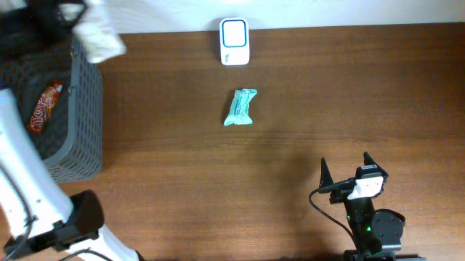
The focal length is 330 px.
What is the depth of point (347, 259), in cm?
70.1
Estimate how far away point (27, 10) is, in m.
0.443
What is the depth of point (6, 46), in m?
0.435
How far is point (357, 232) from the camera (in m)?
0.674
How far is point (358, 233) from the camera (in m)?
0.672
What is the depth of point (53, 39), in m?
0.456
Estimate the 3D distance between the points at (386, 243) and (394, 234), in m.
0.024
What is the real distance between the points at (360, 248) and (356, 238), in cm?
2.6
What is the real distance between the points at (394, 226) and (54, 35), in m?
0.633
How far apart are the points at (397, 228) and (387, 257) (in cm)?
11.4
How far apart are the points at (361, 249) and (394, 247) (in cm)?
10.6
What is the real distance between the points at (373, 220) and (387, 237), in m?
0.036
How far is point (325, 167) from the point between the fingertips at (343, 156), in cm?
6.1
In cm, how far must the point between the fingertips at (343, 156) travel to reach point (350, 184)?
8.7
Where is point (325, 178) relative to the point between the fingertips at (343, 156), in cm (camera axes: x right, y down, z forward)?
-5.7, 4.5, -5.3
